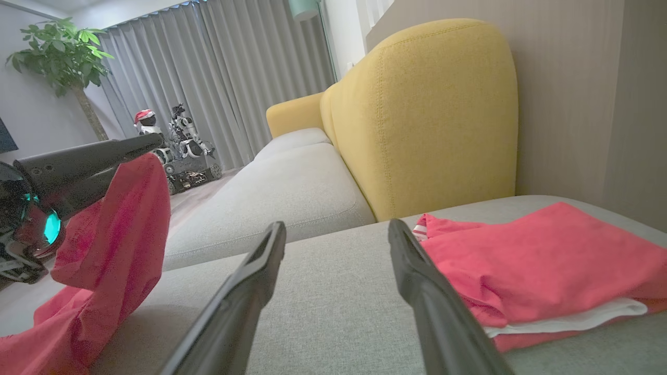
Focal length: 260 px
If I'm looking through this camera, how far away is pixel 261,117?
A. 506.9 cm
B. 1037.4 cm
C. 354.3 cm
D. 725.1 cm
C.
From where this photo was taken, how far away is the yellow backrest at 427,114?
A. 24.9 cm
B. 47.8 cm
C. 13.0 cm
B.
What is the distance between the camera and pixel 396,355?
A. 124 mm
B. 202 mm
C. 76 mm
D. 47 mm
B.
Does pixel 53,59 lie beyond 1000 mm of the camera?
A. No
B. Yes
B.
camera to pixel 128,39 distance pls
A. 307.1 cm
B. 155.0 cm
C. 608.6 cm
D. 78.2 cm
A.
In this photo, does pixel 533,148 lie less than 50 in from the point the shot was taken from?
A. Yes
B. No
A.
